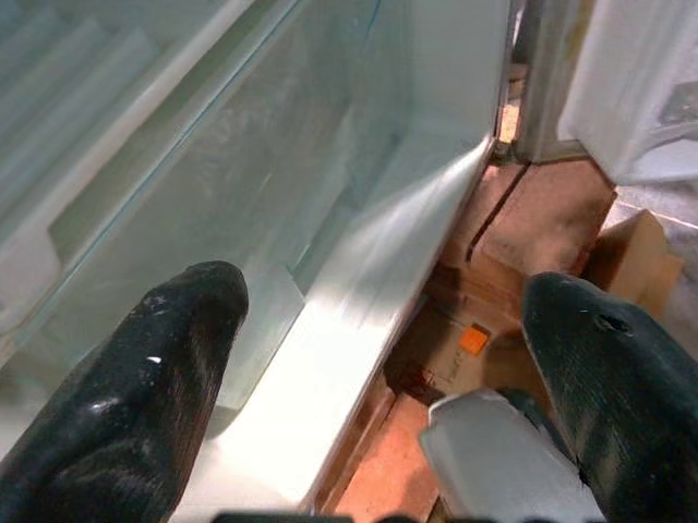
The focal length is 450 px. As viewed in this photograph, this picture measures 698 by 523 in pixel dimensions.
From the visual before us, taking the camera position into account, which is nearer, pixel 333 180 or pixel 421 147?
pixel 333 180

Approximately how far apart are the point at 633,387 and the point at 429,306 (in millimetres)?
581

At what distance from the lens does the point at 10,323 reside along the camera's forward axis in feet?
0.55

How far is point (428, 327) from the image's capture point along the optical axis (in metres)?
0.63

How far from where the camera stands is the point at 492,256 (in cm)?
45.0

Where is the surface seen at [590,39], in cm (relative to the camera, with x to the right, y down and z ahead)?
(18.0, -16.8, 32.8)

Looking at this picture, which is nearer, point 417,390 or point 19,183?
point 19,183

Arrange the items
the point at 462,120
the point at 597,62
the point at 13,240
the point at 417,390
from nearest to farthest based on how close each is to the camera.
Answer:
the point at 13,240 < the point at 597,62 < the point at 462,120 < the point at 417,390

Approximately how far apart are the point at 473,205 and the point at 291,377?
0.863 ft

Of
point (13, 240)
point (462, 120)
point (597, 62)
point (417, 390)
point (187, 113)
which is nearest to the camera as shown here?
point (13, 240)

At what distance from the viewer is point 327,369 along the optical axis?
1.187 ft

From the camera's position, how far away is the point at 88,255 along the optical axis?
0.19 m

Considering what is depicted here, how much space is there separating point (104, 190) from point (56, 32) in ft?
0.30

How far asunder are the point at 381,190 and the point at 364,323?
0.14 meters

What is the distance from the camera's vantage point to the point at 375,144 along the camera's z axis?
42.7 centimetres

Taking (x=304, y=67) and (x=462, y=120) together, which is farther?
(x=462, y=120)

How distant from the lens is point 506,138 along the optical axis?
455 millimetres

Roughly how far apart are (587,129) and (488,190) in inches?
4.57

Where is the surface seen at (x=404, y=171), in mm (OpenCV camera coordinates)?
(52, -91, 442)

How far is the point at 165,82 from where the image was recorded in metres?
0.19

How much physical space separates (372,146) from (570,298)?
35.9 centimetres

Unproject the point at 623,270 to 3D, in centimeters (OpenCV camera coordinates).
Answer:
(34.0, 1.1, 54.8)

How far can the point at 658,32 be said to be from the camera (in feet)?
0.90
